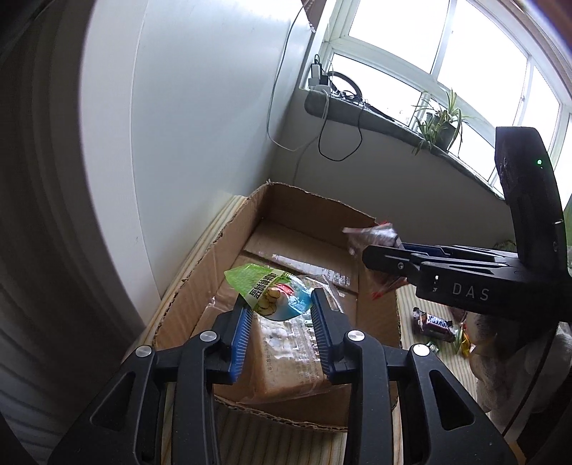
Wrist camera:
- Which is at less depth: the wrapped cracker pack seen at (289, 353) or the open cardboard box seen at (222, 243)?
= wrapped cracker pack
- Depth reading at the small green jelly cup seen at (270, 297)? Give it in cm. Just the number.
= 10.6
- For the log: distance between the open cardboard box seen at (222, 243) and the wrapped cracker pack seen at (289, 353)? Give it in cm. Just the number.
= 11.3
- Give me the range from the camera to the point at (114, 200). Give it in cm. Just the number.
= 9.6
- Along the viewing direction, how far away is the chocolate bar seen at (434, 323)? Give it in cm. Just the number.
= 22.6
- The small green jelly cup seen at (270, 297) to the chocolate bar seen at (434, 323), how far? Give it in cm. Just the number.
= 25.6
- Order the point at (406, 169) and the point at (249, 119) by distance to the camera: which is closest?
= point at (249, 119)
